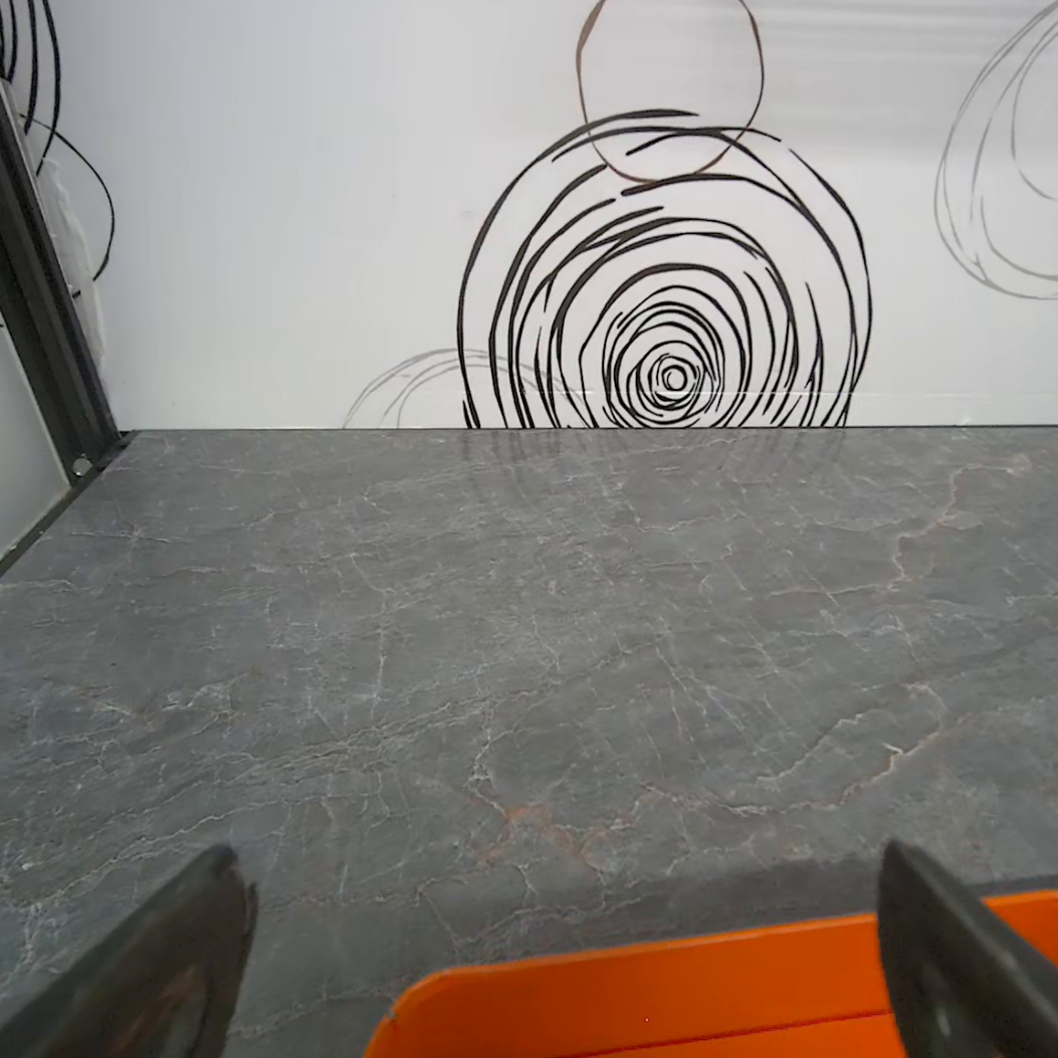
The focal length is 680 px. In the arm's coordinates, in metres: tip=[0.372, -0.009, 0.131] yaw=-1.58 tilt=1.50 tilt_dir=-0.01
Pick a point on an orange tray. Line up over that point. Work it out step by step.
Orange tray: at (649, 1005)
Where the gripper would land: below the image
Error right in the image ≈ 0.024 m
Error up in the image ≈ 0.026 m
Image right, in the arm's axes = (cos(yaw), sin(yaw)) = (cos(-1.58), sin(-1.58)) = (-0.009, -1.000)
Image up, in the arm's axes = (-sin(yaw), cos(yaw)) = (1.000, -0.009)
Move = error right · image right + error up · image up = 0.024 · (-0.009, -1.000) + 0.026 · (1.000, -0.009) = (0.026, -0.024) m
New position = tip + move = (0.372, -0.009) + (0.026, -0.024) = (0.398, -0.033) m
Distance to move = √(0.026² + (-0.024)²) = 0.035 m
Already lined up (within 0.02 m)? 0.035 ≥ 0.02, so no
